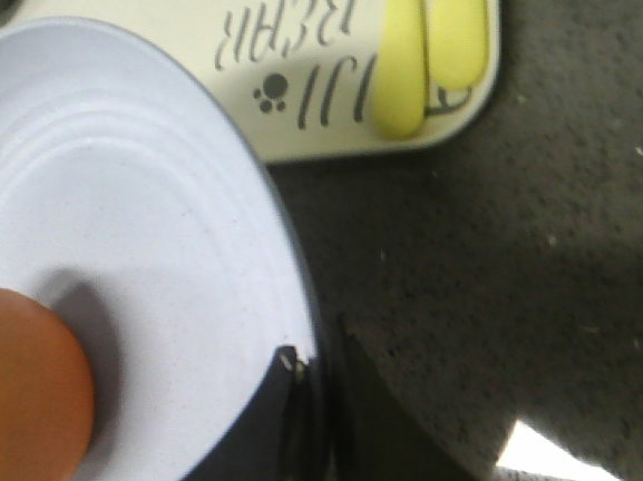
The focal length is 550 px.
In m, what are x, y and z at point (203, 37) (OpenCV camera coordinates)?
(-0.064, -0.109, 0.294)

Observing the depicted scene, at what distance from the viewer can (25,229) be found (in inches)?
7.41

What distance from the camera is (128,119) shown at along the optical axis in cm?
15.8

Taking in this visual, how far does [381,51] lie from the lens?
239mm

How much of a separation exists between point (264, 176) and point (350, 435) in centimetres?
6.0

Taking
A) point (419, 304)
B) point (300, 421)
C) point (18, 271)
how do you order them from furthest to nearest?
point (419, 304)
point (18, 271)
point (300, 421)

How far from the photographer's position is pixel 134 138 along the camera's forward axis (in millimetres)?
159

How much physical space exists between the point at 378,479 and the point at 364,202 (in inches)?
6.87

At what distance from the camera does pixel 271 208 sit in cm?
11.4

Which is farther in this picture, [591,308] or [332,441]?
[591,308]

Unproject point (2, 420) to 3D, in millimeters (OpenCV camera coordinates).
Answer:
(-82, 46, 140)

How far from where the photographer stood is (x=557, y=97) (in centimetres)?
20.6

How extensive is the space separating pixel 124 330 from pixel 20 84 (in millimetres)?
82

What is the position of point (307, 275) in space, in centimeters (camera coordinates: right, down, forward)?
(-0.3, 0.7, 10.5)

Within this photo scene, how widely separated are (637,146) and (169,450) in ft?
0.591

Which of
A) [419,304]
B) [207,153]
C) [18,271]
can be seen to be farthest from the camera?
[419,304]

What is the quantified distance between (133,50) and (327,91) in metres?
0.127

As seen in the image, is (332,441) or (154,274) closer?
(332,441)

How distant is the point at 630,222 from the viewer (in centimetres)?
19.0

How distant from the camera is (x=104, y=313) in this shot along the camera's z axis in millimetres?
170

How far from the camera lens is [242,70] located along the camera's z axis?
0.912 feet

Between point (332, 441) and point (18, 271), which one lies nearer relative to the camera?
point (332, 441)

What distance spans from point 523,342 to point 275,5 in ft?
0.638
